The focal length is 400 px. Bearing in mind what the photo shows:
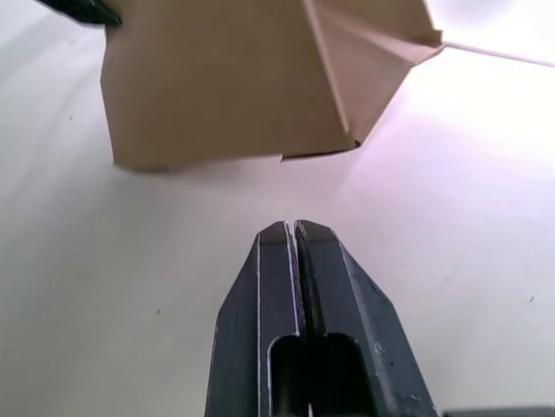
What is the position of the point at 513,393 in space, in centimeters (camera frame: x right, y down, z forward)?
(9.4, 7.4, 16.3)

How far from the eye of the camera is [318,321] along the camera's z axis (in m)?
0.064

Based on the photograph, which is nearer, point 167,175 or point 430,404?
point 430,404

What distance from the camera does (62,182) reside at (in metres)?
0.285

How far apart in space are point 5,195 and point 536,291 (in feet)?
1.121

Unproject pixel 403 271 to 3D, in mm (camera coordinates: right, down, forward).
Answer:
(61, 31, 196)

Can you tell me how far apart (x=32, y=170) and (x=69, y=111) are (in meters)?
0.065

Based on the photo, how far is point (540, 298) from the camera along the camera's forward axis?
0.180 metres

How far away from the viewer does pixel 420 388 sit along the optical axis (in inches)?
2.33

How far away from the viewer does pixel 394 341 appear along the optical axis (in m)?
0.064

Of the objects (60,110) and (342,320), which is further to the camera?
(60,110)

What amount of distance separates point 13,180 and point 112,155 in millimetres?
93

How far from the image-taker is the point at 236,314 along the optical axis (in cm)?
6.7

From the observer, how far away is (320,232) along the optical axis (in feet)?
0.276

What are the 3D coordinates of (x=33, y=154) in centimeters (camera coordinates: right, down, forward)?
(-19.6, -4.4, 30.8)

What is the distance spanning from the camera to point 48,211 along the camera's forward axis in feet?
0.891

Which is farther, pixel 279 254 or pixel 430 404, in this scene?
pixel 279 254

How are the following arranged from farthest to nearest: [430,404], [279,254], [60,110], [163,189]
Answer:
[60,110], [163,189], [279,254], [430,404]

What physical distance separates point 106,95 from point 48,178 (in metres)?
0.090

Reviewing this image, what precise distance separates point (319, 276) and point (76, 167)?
0.904ft

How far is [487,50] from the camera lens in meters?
0.282

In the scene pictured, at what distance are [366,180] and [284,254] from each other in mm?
165

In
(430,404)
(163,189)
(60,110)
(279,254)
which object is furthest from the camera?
(60,110)
